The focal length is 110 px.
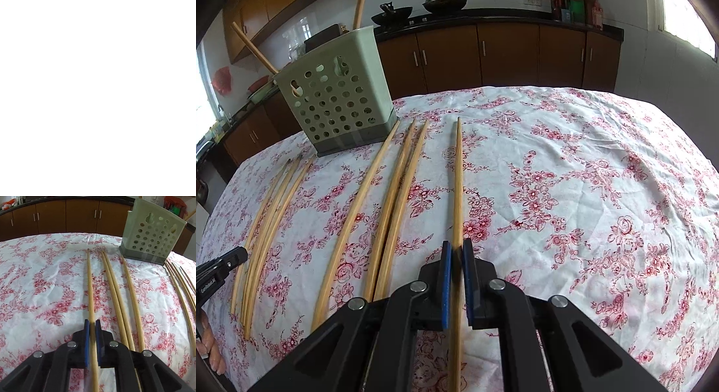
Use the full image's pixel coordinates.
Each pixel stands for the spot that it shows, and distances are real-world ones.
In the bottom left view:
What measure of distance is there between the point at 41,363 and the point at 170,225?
0.968 ft

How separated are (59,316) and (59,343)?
0.036m

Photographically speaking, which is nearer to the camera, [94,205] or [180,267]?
[180,267]

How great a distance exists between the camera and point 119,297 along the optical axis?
0.158 metres

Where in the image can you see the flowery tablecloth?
[21,296]

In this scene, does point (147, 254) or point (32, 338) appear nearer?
point (32, 338)

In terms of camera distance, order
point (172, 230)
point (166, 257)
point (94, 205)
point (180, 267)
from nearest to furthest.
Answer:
point (172, 230), point (166, 257), point (180, 267), point (94, 205)

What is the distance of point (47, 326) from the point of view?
0.119m

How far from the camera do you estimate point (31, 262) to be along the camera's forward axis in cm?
19.1

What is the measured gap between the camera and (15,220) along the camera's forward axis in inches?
34.51

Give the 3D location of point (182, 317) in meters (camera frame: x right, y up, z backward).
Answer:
(0.157, -0.041, -0.154)

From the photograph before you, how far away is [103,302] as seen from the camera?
0.153 m

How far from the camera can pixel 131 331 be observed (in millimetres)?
130

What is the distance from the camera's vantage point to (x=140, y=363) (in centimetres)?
6.4

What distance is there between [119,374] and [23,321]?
0.129 meters

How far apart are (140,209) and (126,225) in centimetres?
6.7

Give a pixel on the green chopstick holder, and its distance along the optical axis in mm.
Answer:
(153, 235), 191 mm

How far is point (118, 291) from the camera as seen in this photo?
163 millimetres

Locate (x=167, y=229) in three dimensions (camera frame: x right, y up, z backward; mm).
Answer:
(155, 141, -171)
